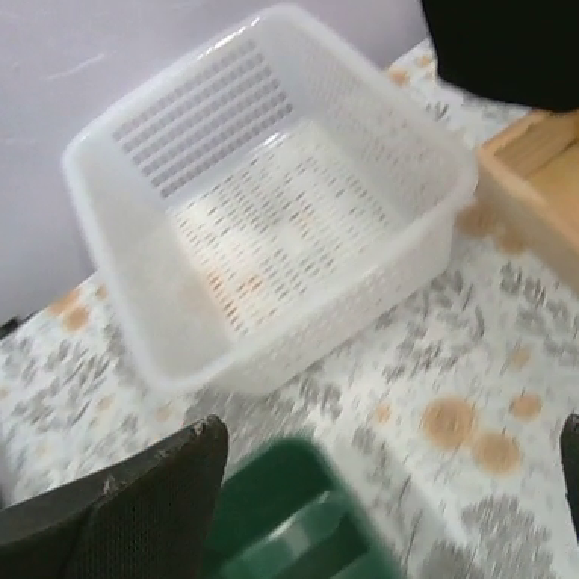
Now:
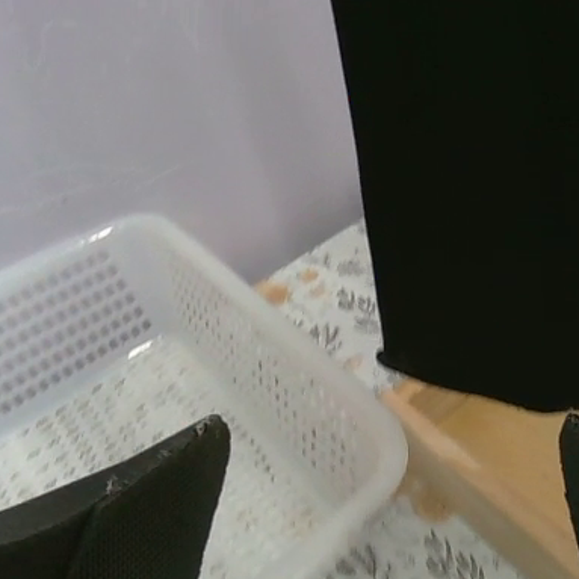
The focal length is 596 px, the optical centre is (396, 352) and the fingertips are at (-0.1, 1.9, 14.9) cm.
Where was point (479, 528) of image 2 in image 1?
[545, 258]
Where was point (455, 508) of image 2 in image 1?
[529, 247]
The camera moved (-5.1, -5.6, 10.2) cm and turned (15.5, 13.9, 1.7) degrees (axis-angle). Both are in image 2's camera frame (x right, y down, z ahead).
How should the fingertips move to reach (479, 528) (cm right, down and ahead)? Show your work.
In image 1: (545, 258)
Lens distortion: small
Corrected for the turn = (545, 258) rotated by (-15.5, -13.9, -1.7) degrees = (396, 419)
Disparity in y = 419 - 528 = -109 px
Pixels from centre = 419 - 352 = 67 px
Depth = (focal length * move down - pixels from centre * move ahead) / disparity = (596 * (-5.6) - 67 * 10.2) / (-109) = (-3337.6 - 683.4) / (-109) = -4021 / (-109) = 36.9 cm
Right of the camera = (x - centre x) * depth / focal length = (479 - 396) * 36.9 / 596 = 5.1 cm
Down from the camera = (y - centre y) * depth / focal length = (528 - 352) * 36.9 / 596 = 10.9 cm
Offset = (right, down, depth) - fingertips = (5.1, 10.9, 36.9) - (-0.1, 1.9, 14.9) = (5.2, 9.0, 22.0) cm
Is that point where the fingertips would close? no
